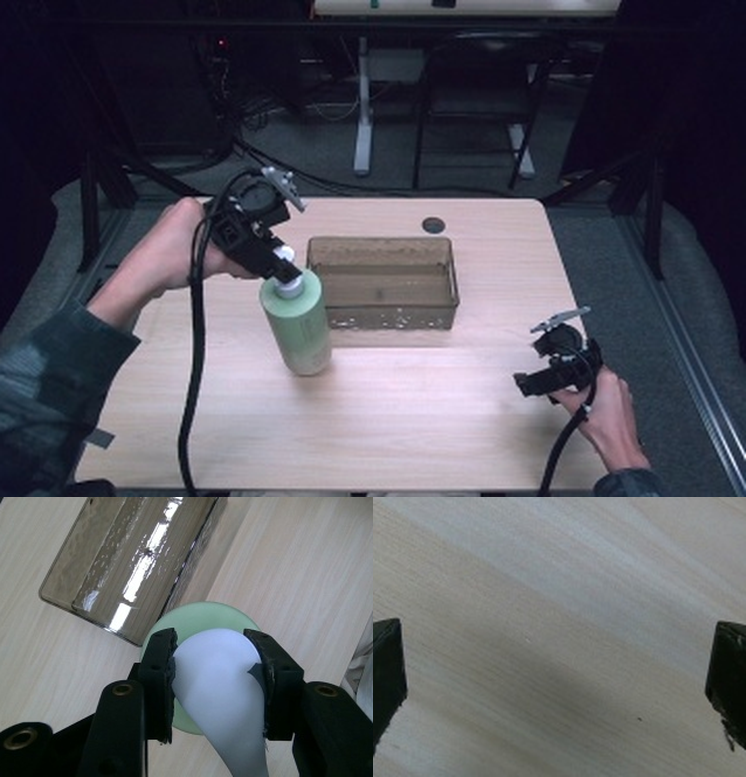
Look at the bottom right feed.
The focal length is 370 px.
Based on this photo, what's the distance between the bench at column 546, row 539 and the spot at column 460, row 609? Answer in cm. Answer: 4.4 cm
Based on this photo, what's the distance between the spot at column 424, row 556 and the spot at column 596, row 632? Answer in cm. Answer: 7.4 cm
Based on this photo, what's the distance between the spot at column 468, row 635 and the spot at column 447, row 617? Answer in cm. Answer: 1.1 cm
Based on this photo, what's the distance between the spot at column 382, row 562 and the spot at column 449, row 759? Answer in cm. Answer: 7.9 cm
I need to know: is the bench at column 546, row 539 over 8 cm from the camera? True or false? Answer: true
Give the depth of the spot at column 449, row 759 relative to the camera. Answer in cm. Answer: 13.4 cm
